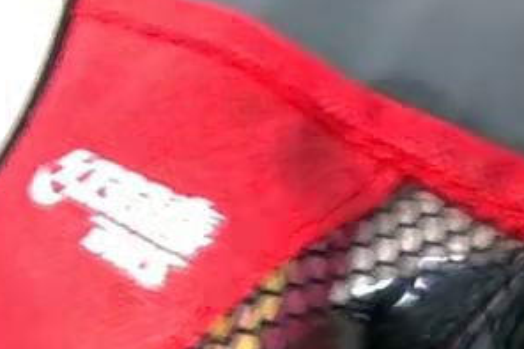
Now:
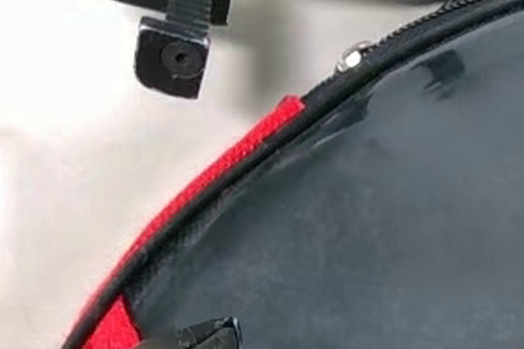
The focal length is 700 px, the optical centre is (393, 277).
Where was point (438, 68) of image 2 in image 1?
out of view
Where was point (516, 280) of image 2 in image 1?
out of view
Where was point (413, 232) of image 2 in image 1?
out of view
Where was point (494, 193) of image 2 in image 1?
out of view
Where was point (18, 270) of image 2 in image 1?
out of view
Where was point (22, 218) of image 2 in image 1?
out of view
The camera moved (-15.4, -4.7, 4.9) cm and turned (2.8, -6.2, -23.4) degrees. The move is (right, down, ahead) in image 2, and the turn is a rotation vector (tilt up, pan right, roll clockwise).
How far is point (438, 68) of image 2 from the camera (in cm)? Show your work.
Same point in image 1: out of view, so can't triangulate
Depth ≈ 13.2 cm
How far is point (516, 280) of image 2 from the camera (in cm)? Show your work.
Same point in image 1: out of view, so can't triangulate
Depth ≈ 11.5 cm
